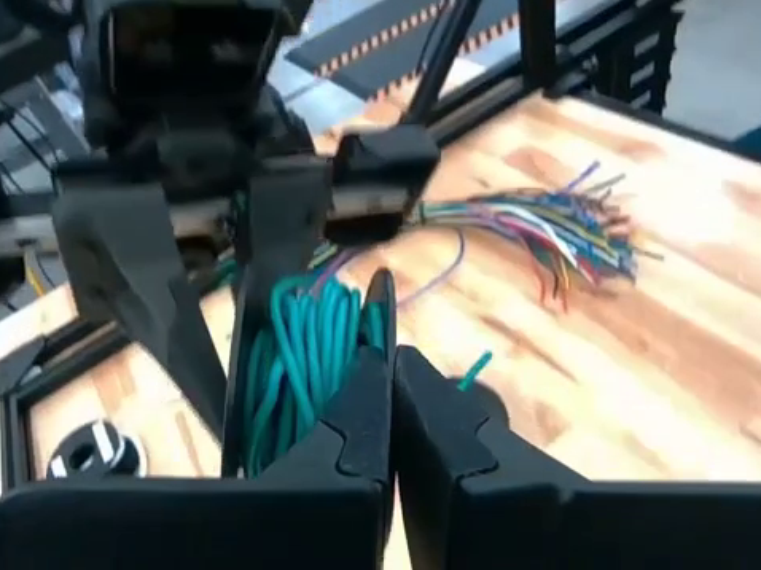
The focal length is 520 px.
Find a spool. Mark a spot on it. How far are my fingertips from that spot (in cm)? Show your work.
Where the fingertips would meet: pixel (391, 378), depth ≈ 11.0 cm
Spool: pixel (101, 452), depth ≈ 43.1 cm
Ahead = object depth − fingertip depth = 43.1 − 11.0 = 32.1 cm
Right of the fingertips ≈ -21.4 cm
Down from the fingertips ≈ 11.9 cm
Total distance = √(ahead² + right² + down²) = √(32.1² + (-21.4)² + 11.9²) = 40.4 cm
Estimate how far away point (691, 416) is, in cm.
35.3
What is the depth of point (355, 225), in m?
0.222
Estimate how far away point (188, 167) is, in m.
0.168
